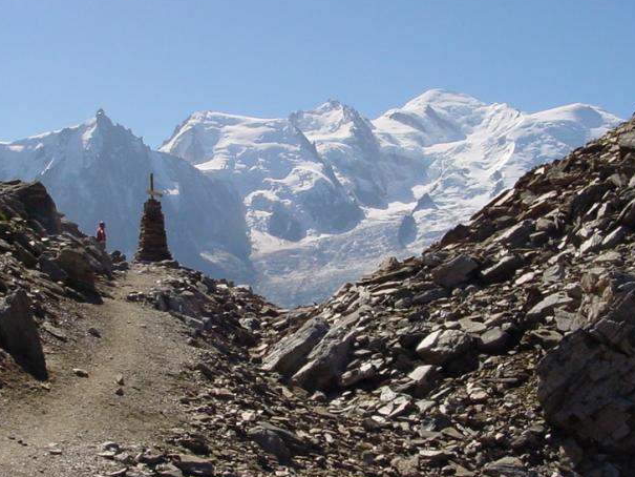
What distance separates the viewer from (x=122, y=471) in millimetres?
16185

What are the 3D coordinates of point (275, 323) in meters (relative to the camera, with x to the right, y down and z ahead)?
(-2.61, 5.23, 47.83)

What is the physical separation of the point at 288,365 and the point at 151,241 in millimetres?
36800

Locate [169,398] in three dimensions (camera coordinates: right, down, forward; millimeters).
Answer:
(-4699, 5079, 24376)

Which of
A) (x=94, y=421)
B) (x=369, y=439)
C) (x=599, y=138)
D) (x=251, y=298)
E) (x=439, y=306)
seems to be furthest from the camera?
(x=251, y=298)

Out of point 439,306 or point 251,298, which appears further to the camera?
point 251,298

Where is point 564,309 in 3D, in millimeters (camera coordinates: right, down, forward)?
(8778, 2520, 28179)

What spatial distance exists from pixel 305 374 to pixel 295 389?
939mm

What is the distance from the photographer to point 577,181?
3960cm

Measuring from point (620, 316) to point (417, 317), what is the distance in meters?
10.4

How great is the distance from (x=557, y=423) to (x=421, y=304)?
1166 cm

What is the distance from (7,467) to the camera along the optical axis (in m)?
15.7

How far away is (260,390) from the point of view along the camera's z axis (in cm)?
2854

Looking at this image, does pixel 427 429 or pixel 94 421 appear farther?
pixel 427 429

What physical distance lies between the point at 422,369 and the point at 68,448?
1541cm

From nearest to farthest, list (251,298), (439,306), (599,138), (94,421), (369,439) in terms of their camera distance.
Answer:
(94,421), (369,439), (439,306), (599,138), (251,298)

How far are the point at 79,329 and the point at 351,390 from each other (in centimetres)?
1127

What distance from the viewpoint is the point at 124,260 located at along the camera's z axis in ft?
196

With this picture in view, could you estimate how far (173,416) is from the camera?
73.9 ft

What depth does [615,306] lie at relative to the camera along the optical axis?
25.0 m

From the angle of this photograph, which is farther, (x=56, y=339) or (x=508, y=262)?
(x=508, y=262)

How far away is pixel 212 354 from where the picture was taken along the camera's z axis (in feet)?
108

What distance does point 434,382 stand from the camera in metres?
29.0
